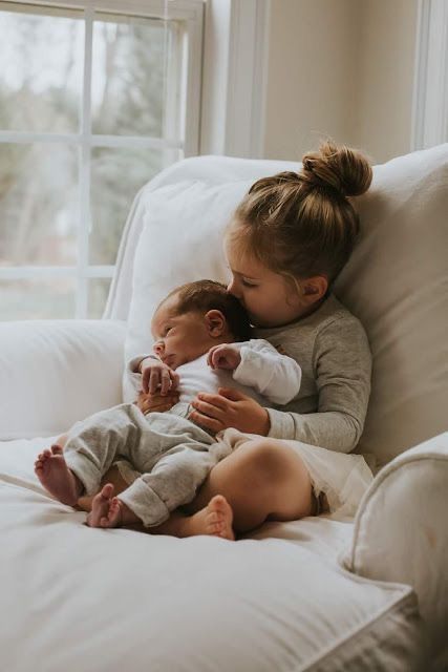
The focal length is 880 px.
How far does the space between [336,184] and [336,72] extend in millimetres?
1154

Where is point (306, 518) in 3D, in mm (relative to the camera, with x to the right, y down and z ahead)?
(116, 255, 1239)

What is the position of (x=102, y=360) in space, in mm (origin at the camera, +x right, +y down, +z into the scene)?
(-246, 50, 1789)

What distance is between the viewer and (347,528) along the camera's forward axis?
3.97ft

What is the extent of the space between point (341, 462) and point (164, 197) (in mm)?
775

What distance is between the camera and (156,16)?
2.55m

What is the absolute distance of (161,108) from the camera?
2.62 meters

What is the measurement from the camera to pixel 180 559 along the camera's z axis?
98 cm

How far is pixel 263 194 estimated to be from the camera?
1.48 meters

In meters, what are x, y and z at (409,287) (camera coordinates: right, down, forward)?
(0.29, -0.08, 1.39)

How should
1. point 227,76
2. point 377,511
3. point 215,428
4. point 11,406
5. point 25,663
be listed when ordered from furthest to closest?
point 227,76 > point 11,406 > point 215,428 > point 377,511 > point 25,663

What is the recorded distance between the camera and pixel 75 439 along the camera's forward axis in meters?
1.27

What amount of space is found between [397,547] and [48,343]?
977 millimetres

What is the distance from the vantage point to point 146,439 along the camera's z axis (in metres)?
1.30

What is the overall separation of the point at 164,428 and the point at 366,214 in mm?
499

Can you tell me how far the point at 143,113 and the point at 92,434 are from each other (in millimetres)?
1546

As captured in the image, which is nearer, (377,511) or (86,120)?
(377,511)

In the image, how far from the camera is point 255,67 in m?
2.45

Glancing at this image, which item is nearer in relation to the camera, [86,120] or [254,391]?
[254,391]

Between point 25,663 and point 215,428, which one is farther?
point 215,428

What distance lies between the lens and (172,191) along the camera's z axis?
6.07 feet

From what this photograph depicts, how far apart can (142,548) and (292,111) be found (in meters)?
1.73

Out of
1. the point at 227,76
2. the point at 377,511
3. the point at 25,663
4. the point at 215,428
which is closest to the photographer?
the point at 25,663
